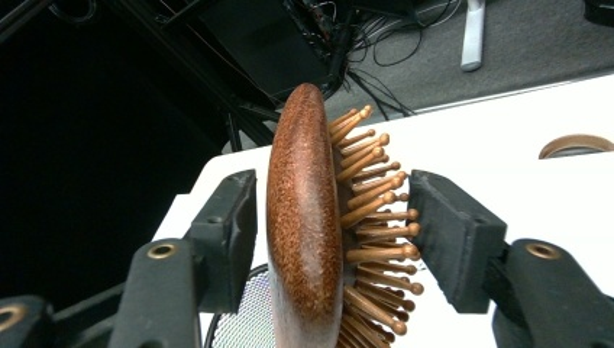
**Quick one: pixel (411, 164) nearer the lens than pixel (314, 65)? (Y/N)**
Y.

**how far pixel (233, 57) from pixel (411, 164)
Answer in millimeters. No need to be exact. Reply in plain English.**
approx 1330 millimetres

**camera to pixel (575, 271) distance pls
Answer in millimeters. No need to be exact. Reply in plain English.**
It's 62 millimetres away.

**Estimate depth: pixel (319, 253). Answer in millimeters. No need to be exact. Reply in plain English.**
Somewhere near 69 millimetres.

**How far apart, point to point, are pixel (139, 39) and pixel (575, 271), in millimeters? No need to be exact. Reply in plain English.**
Looks like 1516 millimetres.

